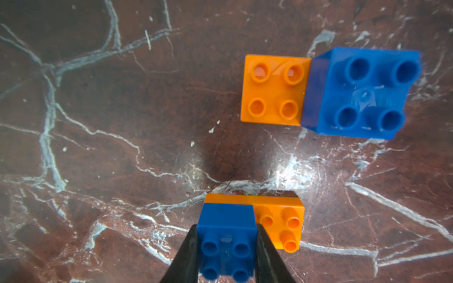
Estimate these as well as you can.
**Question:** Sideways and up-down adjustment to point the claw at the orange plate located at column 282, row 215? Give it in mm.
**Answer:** right: 35; up: 6

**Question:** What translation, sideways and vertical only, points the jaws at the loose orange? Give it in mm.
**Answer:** right: 24; up: 74

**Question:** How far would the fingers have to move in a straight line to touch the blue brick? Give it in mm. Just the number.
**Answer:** 13

